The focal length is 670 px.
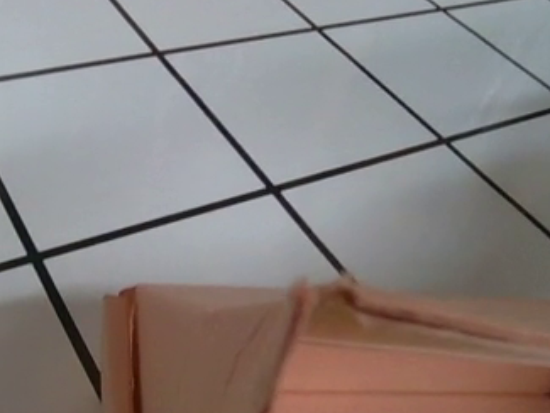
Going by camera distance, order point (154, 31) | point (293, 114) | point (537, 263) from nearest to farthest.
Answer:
point (537, 263), point (293, 114), point (154, 31)

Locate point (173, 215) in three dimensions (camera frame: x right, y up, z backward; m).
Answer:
(-0.038, -0.003, -0.247)

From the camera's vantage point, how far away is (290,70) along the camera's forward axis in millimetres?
340

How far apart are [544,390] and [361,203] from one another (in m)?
0.095

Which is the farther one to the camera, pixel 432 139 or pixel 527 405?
pixel 432 139

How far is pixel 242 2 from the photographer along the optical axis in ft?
1.242

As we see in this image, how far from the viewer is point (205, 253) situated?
0.238 meters

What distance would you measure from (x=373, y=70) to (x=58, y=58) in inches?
6.34

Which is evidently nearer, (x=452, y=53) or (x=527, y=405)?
(x=527, y=405)

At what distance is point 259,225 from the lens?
25.5cm

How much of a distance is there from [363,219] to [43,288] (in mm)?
128

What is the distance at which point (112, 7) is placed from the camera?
341 mm

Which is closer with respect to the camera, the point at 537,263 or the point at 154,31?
the point at 537,263

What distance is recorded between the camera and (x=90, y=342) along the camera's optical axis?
198 mm

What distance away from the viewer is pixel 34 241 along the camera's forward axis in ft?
0.722

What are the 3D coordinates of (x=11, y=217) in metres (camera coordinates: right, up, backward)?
(-0.092, -0.004, -0.225)

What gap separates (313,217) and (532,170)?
122 millimetres

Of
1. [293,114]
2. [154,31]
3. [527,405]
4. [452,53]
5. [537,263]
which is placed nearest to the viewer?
[527,405]

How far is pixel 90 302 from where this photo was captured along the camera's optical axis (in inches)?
8.23

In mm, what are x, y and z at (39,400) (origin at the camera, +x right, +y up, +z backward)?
(-66, -55, -181)

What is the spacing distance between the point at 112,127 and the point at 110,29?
3.05 inches

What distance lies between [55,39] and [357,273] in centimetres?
17.9

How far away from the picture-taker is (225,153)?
0.281m
